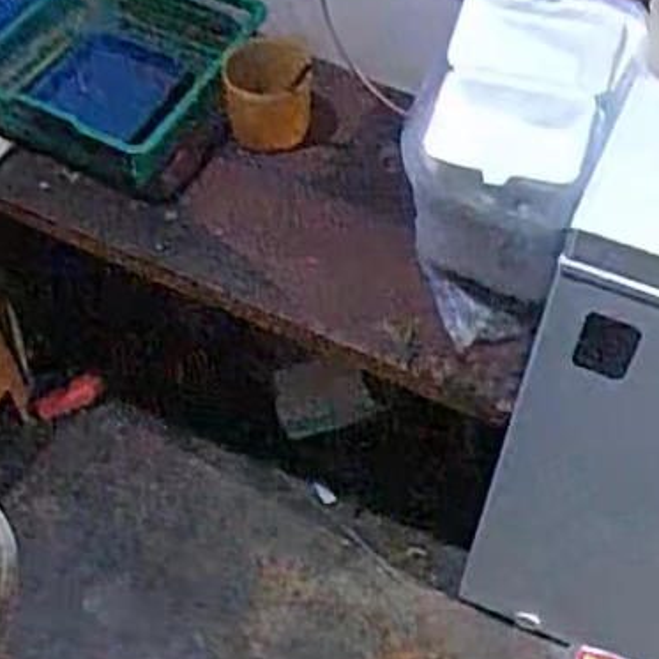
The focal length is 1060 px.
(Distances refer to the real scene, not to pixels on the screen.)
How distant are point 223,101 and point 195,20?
21.8 cm

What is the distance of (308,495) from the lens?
1844 mm

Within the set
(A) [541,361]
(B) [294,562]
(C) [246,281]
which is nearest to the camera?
(A) [541,361]

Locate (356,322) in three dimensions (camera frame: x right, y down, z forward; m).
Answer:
(0.036, -0.009, 1.440)

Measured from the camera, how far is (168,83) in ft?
5.41

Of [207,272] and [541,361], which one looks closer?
[541,361]

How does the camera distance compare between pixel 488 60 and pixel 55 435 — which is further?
pixel 55 435

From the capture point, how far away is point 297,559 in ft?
5.78

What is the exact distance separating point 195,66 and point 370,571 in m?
0.86

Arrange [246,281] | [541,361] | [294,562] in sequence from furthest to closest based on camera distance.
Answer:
1. [294,562]
2. [246,281]
3. [541,361]

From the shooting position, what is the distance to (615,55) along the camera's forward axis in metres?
1.27

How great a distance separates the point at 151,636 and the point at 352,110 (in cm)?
88.6

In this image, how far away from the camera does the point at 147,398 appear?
73.56 inches

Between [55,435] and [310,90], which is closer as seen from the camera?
[310,90]

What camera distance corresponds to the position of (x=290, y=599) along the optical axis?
1.72m

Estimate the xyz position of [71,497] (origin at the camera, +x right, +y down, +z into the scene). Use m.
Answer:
(-0.444, 0.289, 1.815)

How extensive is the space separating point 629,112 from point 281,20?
2.430 ft

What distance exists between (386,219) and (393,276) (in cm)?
9.1

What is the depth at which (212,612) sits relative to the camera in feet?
5.63

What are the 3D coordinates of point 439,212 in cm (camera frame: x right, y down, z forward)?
(13.6, -14.5, 132.4)

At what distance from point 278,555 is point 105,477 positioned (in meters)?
0.33

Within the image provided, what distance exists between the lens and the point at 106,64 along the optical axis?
1639 millimetres

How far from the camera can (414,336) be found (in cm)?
143.8
